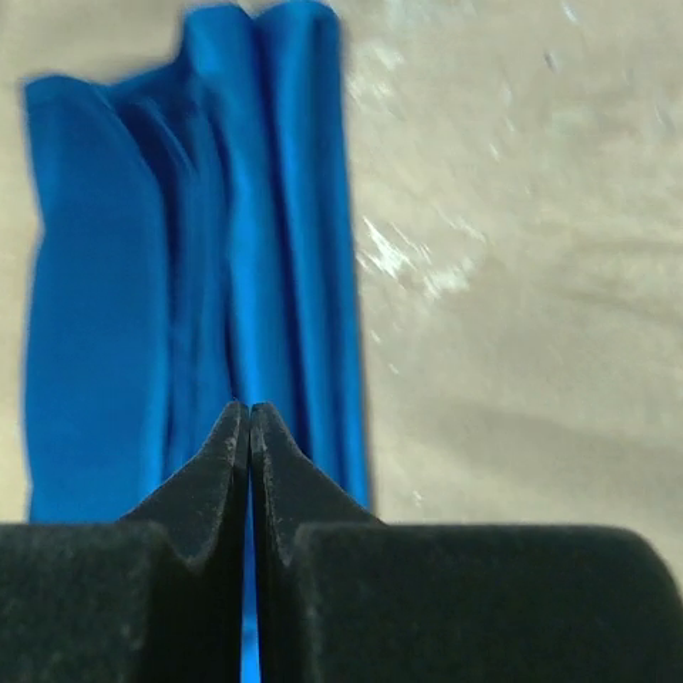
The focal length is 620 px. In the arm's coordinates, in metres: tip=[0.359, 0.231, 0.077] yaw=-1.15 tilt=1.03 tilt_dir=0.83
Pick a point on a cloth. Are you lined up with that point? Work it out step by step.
Cloth: pixel (197, 292)
Spot straight below the gripper: (362, 398)
Gap right in the image ~ -0.064 m
Gap up in the image ~ 0.038 m
Image right, in the arm's axes = (cos(yaw), sin(yaw)) = (cos(-1.15), sin(-1.15)) = (0.408, -0.913)
Image up, in the arm's axes = (-sin(yaw), cos(yaw)) = (0.913, 0.408)
Move = gap right * image right + gap up * image up = -0.064 * (0.408, -0.913) + 0.038 * (0.913, 0.408) = (0.009, 0.074) m
Goal = tip + move = (0.359, 0.231) + (0.009, 0.074) = (0.368, 0.305) m
Length of the move = sqrt(0.009**2 + 0.074**2) = 0.075 m
Lined up (within 0.02 m)? 0.075 >= 0.02, so no
